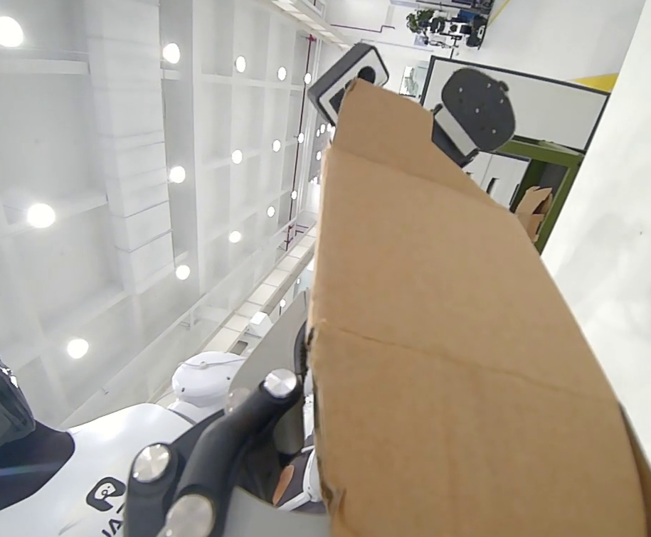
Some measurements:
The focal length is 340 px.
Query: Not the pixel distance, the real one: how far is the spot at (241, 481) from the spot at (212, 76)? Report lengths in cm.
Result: 617.1
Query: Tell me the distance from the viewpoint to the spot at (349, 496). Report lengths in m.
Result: 0.055
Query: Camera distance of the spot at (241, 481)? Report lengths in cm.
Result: 6.6
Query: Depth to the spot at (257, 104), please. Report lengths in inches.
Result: 252.1
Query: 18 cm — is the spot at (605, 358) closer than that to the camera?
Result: no
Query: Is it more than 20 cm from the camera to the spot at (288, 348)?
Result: no
